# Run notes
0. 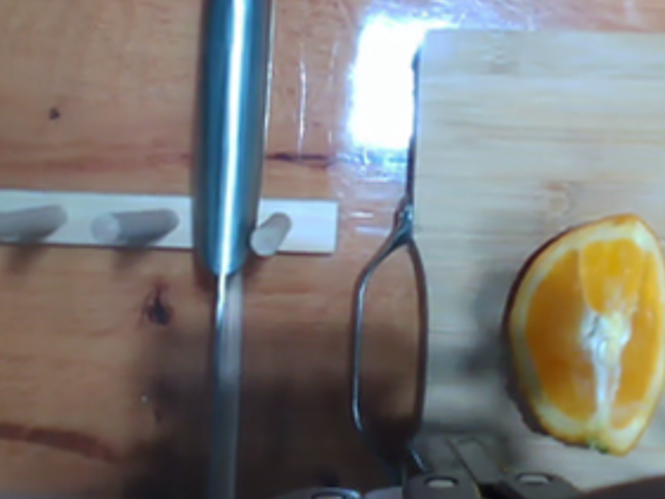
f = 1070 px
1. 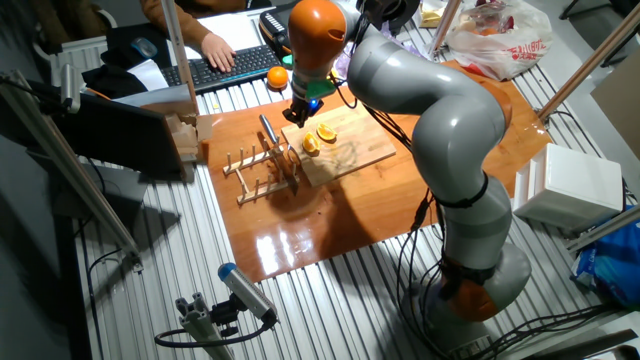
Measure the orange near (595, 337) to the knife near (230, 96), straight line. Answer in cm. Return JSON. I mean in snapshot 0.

{"result_cm": 14.7}

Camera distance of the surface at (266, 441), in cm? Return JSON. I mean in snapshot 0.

{"result_cm": 41.5}

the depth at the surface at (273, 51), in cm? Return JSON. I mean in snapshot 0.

{"result_cm": 40.9}

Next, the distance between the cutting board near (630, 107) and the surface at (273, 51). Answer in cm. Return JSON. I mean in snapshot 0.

{"result_cm": 13.3}

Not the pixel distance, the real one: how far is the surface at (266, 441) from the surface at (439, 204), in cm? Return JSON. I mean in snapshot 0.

{"result_cm": 11.3}

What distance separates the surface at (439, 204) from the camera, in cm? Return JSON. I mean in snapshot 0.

{"result_cm": 39.4}

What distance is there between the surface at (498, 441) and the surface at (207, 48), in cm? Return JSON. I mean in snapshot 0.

{"result_cm": 17.7}

